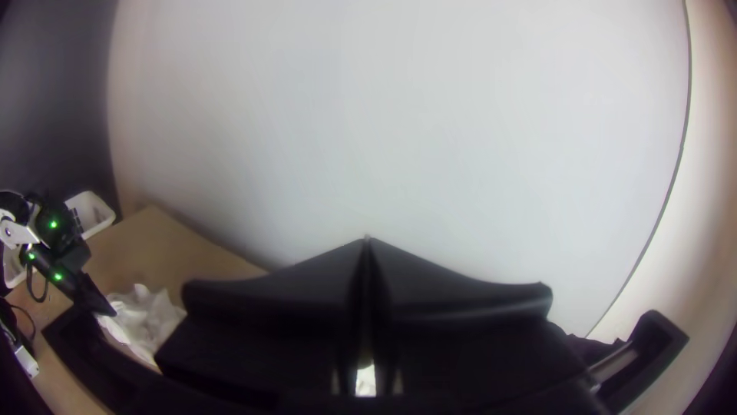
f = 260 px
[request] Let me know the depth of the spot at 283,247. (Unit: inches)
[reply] Estimated at 26.8 inches.
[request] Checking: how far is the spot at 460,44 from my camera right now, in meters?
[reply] Estimated at 0.415 meters.
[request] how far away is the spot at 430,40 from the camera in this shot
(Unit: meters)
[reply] Somewhere near 0.427 meters.
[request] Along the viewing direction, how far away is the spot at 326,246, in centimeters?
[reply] Somewhere near 63.8 centimeters.
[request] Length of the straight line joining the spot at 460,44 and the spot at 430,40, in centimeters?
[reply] Just about 5.5 centimeters.
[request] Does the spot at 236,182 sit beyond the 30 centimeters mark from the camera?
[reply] yes
